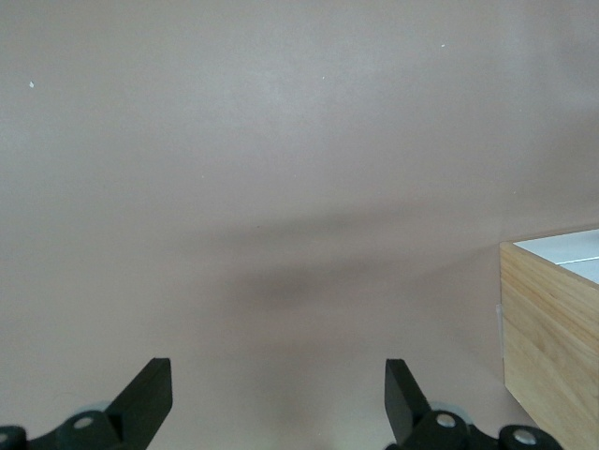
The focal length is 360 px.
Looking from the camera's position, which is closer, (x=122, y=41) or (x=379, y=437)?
(x=122, y=41)

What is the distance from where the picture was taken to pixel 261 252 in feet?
1.82

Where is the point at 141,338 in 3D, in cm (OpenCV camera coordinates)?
(-26.3, 17.9, 59.0)

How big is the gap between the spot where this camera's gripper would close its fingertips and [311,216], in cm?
38.8

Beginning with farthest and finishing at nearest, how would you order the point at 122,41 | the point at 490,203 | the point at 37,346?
the point at 37,346, the point at 490,203, the point at 122,41

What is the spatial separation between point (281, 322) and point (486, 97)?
0.45 m

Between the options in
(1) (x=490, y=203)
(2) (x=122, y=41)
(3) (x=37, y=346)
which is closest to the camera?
(2) (x=122, y=41)

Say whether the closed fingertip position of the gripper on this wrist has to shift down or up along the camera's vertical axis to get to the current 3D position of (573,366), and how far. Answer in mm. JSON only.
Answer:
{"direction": "down", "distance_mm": 97}

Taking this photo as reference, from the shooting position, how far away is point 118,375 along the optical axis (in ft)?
1.99

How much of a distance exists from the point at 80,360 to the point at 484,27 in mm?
794

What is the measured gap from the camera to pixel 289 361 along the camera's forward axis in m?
0.60

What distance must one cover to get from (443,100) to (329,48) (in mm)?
173

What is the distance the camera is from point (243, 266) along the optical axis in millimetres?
561

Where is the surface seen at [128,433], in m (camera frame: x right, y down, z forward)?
(-0.055, 0.065, 0.115)

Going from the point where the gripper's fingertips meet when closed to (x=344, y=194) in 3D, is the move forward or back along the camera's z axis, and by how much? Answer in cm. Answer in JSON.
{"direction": "forward", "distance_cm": 37.1}

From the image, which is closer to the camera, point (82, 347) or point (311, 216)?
point (311, 216)

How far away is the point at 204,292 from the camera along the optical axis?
571mm

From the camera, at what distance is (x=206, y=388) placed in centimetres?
61.1

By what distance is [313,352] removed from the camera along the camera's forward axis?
59.5cm

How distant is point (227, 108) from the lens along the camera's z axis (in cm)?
50.8

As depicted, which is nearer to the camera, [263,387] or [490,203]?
[490,203]

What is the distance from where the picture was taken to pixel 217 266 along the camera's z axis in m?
0.56

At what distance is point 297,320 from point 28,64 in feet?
1.74

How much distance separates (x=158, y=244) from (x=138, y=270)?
5.6cm

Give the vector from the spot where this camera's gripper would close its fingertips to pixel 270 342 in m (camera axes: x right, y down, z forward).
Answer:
(-0.043, 0.123, 0.427)

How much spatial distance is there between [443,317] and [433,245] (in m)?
0.12

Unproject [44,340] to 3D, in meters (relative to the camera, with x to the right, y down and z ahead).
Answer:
(-0.424, 0.183, 0.591)
